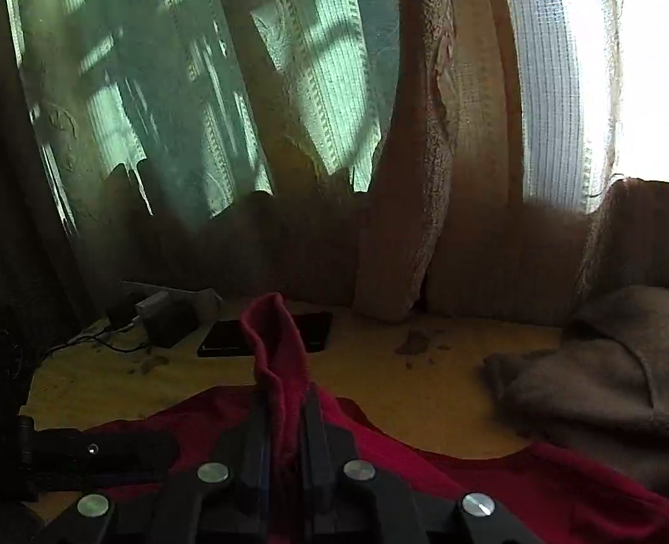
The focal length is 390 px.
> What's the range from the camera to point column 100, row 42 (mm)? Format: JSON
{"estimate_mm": 461}
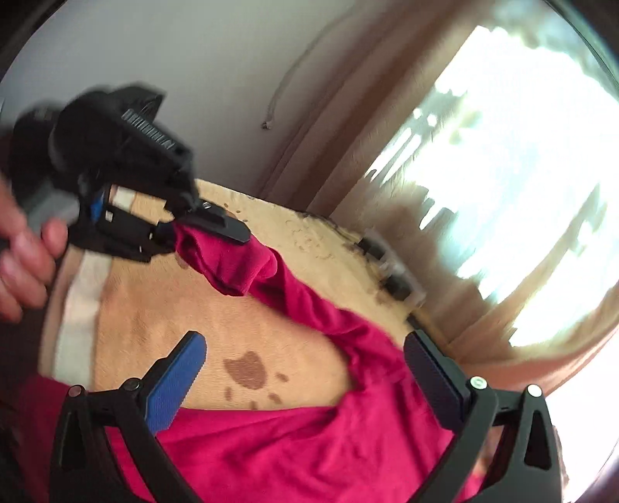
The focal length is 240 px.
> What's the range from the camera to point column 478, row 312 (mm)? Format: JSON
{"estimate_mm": 461}
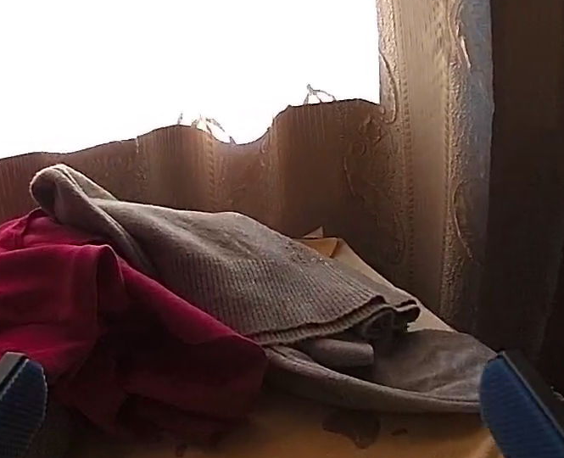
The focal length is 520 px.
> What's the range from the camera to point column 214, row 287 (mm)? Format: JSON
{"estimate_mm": 373}
